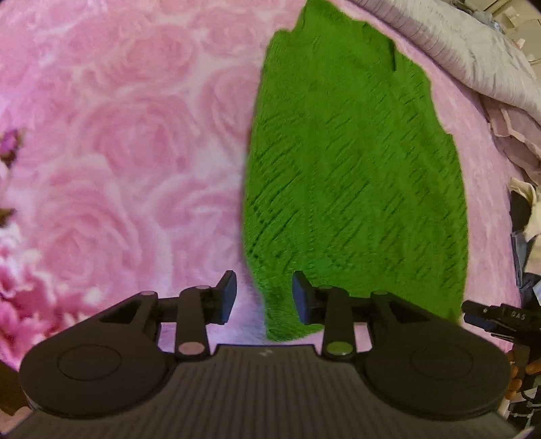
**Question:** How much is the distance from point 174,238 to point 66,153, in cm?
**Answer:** Approximately 13.4 centimeters.

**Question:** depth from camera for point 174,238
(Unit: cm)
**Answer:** Point 174,238 sits about 19.2 centimeters away.

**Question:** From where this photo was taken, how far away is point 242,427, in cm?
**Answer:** Roughly 3.5 centimeters.

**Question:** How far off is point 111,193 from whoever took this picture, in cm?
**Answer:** That's 18.1 centimeters.

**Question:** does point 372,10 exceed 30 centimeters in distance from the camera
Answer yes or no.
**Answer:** yes

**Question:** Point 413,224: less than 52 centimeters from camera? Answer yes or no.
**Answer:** yes

